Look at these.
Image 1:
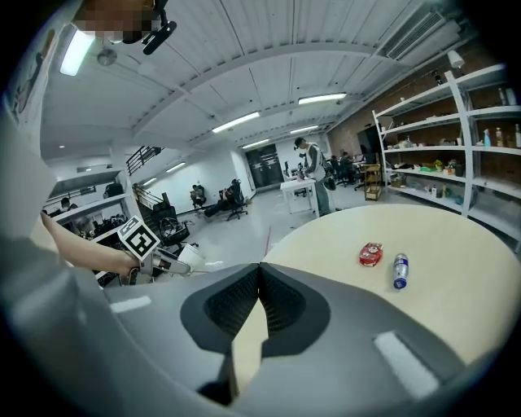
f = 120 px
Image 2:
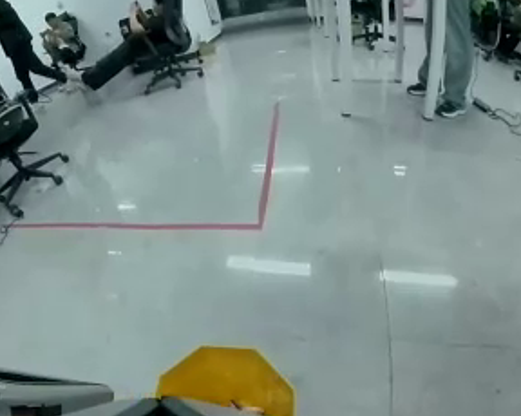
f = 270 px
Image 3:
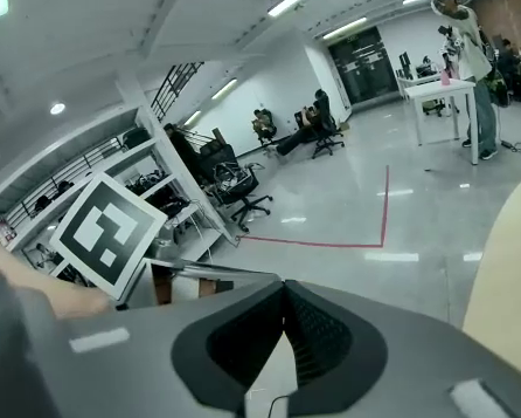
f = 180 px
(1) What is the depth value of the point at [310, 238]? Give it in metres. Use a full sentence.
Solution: Along the camera's viewing axis, the point at [310, 238] is 1.52 m out.
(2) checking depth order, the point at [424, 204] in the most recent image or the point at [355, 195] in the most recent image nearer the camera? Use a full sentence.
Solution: Between the point at [424, 204] in the most recent image and the point at [355, 195] in the most recent image, the lens is nearest to the point at [424, 204] in the most recent image.
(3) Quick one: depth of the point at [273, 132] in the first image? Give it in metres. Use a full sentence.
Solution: The point at [273, 132] in the first image is at a depth of 4.82 m.
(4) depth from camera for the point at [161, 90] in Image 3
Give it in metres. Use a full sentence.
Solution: Looking through the camera, the point at [161, 90] in Image 3 is about 5.10 m away.
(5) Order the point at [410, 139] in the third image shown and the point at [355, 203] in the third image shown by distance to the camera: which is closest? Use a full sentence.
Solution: In the depth comparison of the point at [410, 139] in the third image shown and the point at [355, 203] in the third image shown, the closer one is the point at [355, 203] in the third image shown.
